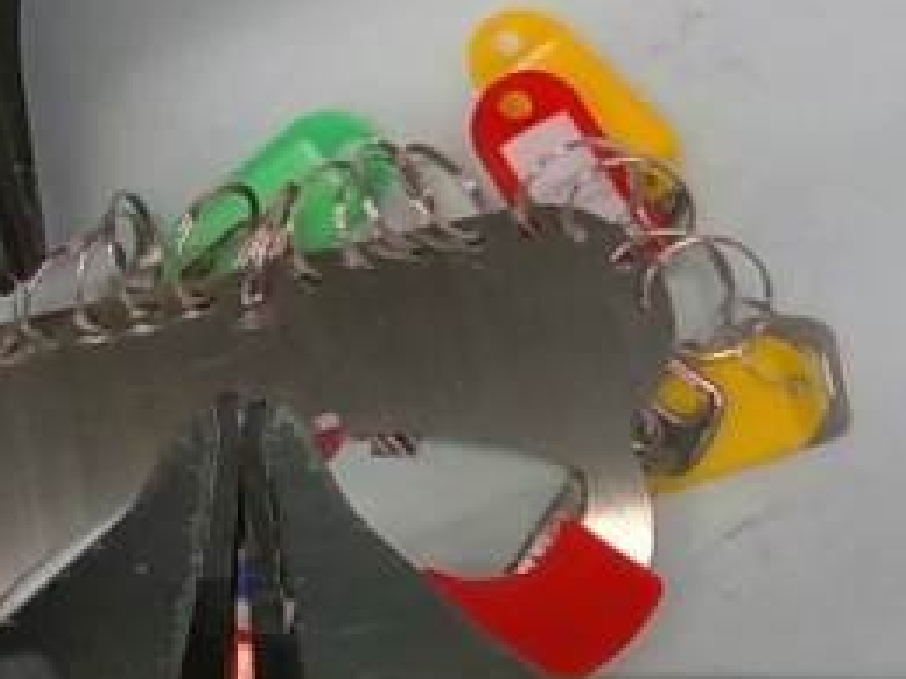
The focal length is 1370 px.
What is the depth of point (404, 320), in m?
0.248
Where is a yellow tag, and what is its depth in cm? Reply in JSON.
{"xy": [512, 40], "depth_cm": 27.2}
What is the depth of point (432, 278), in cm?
25.0
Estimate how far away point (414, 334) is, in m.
0.247
